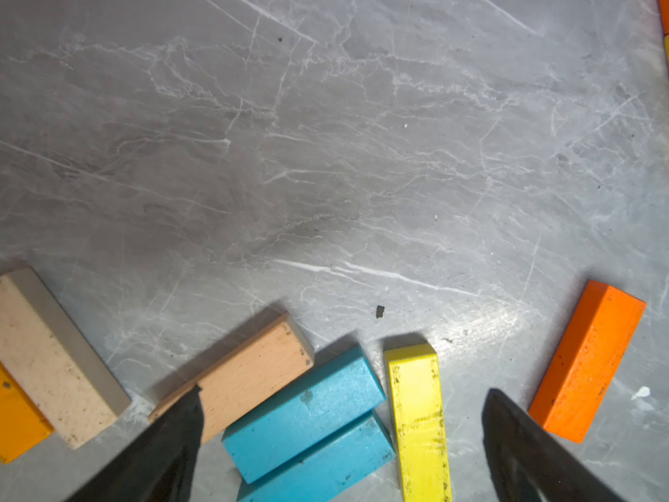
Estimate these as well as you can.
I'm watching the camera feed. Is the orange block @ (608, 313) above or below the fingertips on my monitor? Above.
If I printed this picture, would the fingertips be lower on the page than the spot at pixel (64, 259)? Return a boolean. True.
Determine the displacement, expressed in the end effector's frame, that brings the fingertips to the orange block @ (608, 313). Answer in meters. Right: 0.155 m, down: 0.033 m, forward: 0.078 m.
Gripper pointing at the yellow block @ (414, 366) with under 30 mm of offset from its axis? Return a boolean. False
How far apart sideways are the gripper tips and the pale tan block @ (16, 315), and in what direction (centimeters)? Left: 16.5 cm.
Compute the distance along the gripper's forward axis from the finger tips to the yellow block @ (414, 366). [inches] 2.4 in.
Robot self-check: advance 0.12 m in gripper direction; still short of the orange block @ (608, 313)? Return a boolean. False
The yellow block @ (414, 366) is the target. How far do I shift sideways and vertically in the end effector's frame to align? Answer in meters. Right: 0.039 m, down: 0.052 m.
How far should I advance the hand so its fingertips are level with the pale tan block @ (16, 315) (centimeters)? 5.7 cm.
